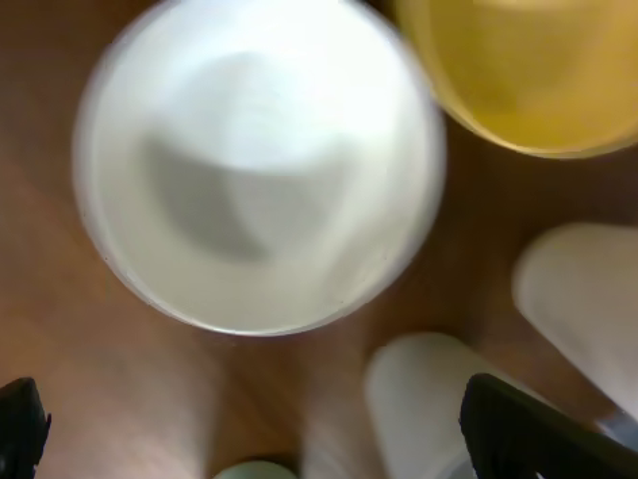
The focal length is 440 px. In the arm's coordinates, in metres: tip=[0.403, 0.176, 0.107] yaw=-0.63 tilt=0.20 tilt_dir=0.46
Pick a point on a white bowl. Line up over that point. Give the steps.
White bowl: pixel (257, 161)
Where the gripper would land: (234, 248)
Gap right in the image ≈ 0.011 m
Gap up in the image ≈ 0.040 m
Image right, in the arm's axes = (cos(yaw), sin(yaw)) = (cos(-0.63), sin(-0.63)) = (0.808, -0.589)
Image up, in the arm's axes = (-sin(yaw), cos(yaw)) = (0.589, 0.808)
Move = gap right × image right + gap up × image up = 0.011 × (0.808, -0.589) + 0.040 × (0.589, 0.808) = (0.032, 0.026) m
Goal = tip + move = (0.403, 0.176) + (0.032, 0.026) = (0.435, 0.202) m
Distance to move = √(0.032² + 0.026²) = 0.041 m
Lined up to begin with (within 0.02 m)? 0.041 ≥ 0.02, so no
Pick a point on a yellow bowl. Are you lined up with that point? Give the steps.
Yellow bowl: pixel (556, 68)
Where the gripper would land: (234, 248)
Gap right in the image ≈ 0.137 m
Gap up in the image ≈ 0.081 m
Image right, in the arm's axes = (cos(yaw), sin(yaw)) = (cos(-0.63), sin(-0.63)) = (0.808, -0.589)
Image up, in the arm's axes = (-sin(yaw), cos(yaw)) = (0.589, 0.808)
Move = gap right × image right + gap up × image up = 0.137 × (0.808, -0.589) + 0.081 × (0.589, 0.808) = (0.158, -0.015) m
Goal = tip + move = (0.403, 0.176) + (0.158, -0.015) = (0.561, 0.161) m
Distance to move = √(0.158² + (-0.015)²) = 0.159 m
Lined up (within 0.02 m)? 0.159 ≥ 0.02, so no
